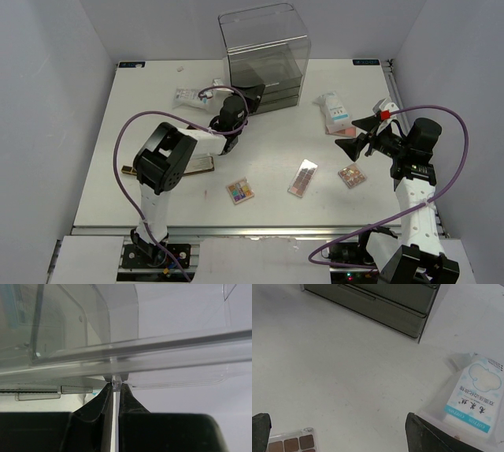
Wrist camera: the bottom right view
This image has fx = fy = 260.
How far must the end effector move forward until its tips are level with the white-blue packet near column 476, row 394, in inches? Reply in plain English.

The fingertips would come level with the white-blue packet near column 476, row 394 after a forward move of 5.3 inches.

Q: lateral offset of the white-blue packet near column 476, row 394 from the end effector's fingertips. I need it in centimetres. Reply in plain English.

Lining my fingers up with the white-blue packet near column 476, row 394 takes a sideways move of 17.9 centimetres to the right.

